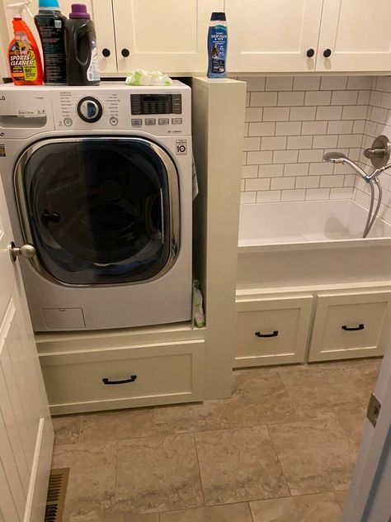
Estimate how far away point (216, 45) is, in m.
1.578
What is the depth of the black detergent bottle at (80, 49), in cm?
141.6
